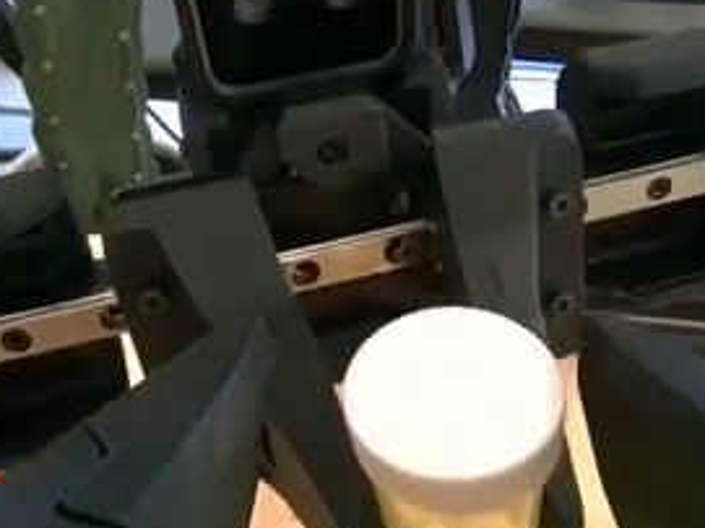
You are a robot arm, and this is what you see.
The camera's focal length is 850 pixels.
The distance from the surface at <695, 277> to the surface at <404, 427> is eleven centimetres.
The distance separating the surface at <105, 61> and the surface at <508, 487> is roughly thirty-eight centimetres.
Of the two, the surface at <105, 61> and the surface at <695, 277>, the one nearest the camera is the surface at <695, 277>.
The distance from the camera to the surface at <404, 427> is ten centimetres.
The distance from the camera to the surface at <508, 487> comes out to ten centimetres.
